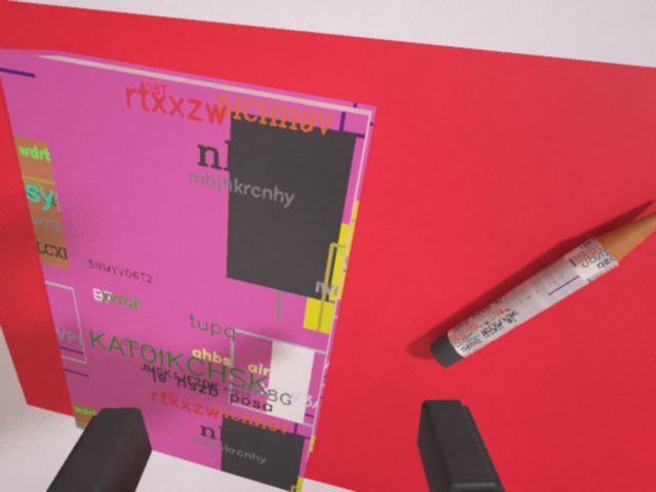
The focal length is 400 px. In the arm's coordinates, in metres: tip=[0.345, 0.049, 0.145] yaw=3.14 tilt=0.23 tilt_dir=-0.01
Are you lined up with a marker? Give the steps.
Marker: pixel (541, 290)
Spot straight below the gripper: (334, 287)
Error right in the picture ≈ 0.085 m
Error up in the picture ≈ -0.002 m
Picture right, in the arm's axes = (cos(yaw), sin(yaw)) = (cos(3.14), sin(3.14)) = (-1.000, 0.002)
Picture up, in the arm's axes = (-sin(yaw), cos(yaw)) = (-0.002, -1.000)
Move = error right × picture right + error up × picture up = 0.085 × (-1.000, 0.002) + (-0.002) × (-0.002, -1.000) = (-0.085, 0.002) m
Goal = tip + move = (0.345, 0.049) + (-0.085, 0.002) = (0.260, 0.051) m
Length of the move = √((-0.085)² + 0.002²) = 0.085 m
Lined up (within 0.02 m)? 0.085 ≥ 0.02, so no
